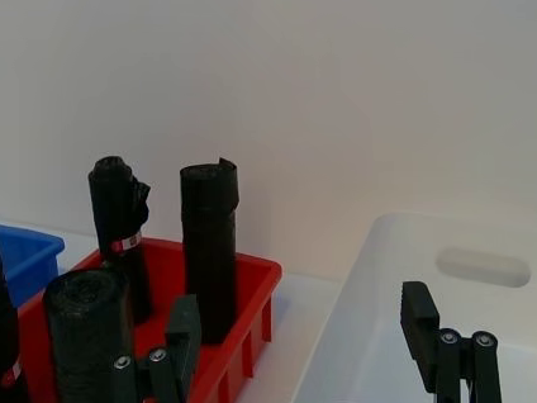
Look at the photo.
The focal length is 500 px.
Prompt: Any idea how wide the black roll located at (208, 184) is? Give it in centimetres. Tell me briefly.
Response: Maybe 4.3 centimeters.

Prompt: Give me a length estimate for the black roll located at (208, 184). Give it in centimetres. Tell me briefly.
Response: 16.2 centimeters or so.

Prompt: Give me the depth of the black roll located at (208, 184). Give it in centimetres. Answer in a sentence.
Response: The camera is 39.9 centimeters from the black roll located at (208, 184).

